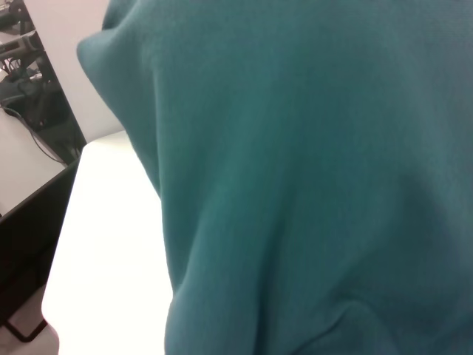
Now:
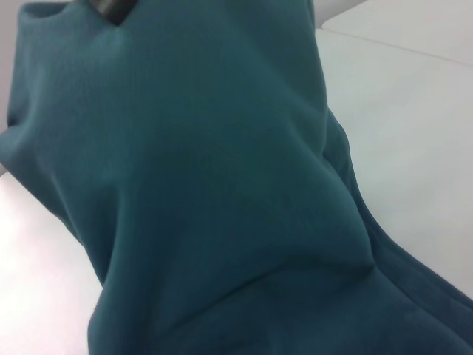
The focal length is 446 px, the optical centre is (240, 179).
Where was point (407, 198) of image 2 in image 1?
out of view
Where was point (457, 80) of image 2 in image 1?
out of view
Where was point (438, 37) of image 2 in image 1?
out of view
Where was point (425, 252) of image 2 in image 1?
out of view
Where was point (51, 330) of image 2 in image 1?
[122, 297]
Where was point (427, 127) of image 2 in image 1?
out of view
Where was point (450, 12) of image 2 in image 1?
out of view
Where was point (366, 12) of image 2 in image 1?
out of view
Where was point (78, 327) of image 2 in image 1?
[150, 299]
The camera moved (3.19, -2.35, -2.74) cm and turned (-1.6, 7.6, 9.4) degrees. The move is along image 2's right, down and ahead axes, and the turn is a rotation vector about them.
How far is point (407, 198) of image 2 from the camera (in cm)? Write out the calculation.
Match in image 1: out of view, so can't triangulate
Depth by eye ≈ 38.3 cm
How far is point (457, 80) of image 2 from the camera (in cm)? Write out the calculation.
Match in image 1: out of view, so can't triangulate
Depth by eye ≈ 51.4 cm
